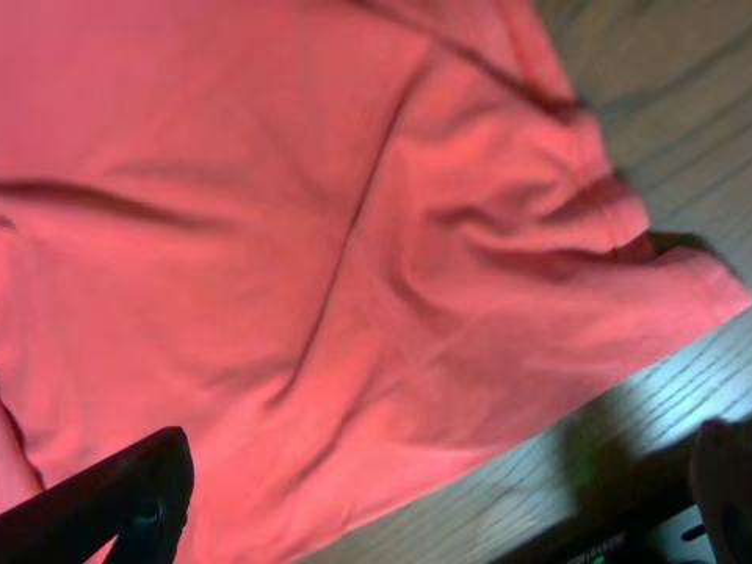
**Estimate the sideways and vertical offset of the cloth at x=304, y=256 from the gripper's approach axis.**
Left: 7.9 centimetres; down: 4.0 centimetres

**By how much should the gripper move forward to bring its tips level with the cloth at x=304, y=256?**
20.5 centimetres

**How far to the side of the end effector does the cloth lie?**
Left: 7.9 centimetres

